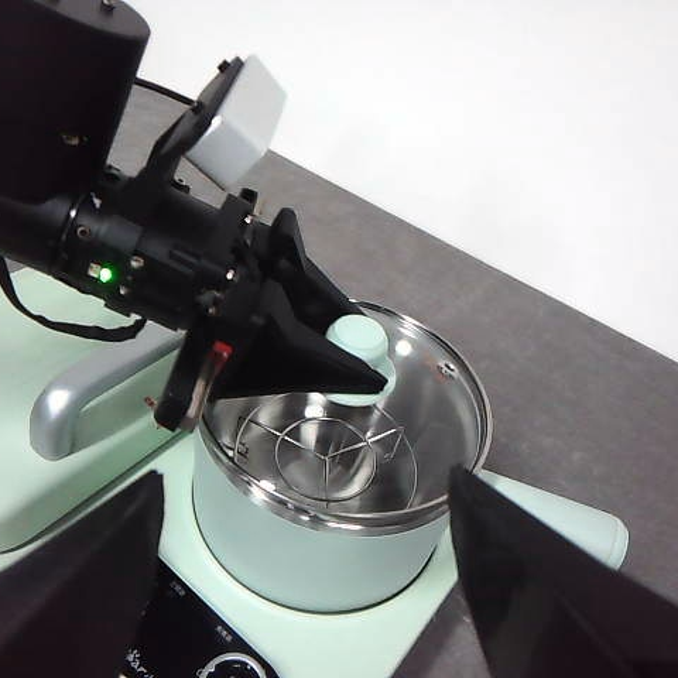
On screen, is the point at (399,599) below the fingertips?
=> Yes.
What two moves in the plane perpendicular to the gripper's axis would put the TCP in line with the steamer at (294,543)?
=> 0.2 inches left, then 5.0 inches down.
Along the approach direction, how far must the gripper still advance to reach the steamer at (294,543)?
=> 5.5 inches forward.
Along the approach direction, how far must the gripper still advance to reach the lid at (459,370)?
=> 8.8 inches forward.
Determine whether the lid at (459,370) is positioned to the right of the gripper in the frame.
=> Yes
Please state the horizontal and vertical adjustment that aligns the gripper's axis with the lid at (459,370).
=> 3.4 inches right, then 3.0 inches down.
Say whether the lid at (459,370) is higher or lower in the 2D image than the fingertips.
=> Higher.
